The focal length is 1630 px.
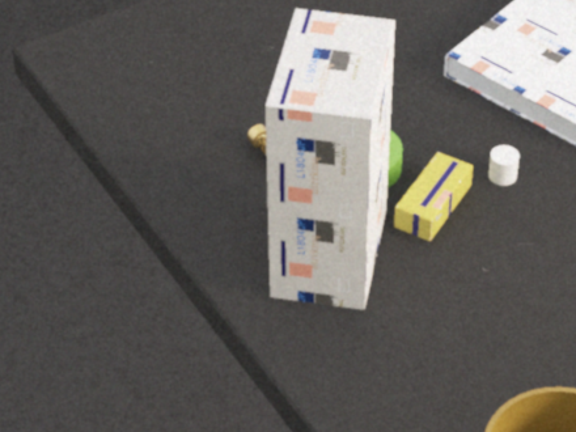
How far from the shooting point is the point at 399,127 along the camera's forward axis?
121.5cm

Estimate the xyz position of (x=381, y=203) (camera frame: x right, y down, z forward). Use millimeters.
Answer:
(64, -8, 1109)

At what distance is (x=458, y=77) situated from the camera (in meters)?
1.25

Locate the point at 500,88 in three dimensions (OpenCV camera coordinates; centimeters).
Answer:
(16.0, -9.6, 122.3)

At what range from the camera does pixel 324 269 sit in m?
1.06

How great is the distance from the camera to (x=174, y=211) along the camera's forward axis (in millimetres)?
1154

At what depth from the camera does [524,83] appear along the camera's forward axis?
121.8 cm

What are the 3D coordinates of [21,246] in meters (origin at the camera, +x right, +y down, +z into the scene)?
(-0.331, 0.038, 2.052)

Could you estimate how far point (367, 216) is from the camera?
1023mm

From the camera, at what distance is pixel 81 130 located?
121.5 cm

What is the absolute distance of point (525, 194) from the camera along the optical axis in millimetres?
1163

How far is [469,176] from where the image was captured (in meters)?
1.16
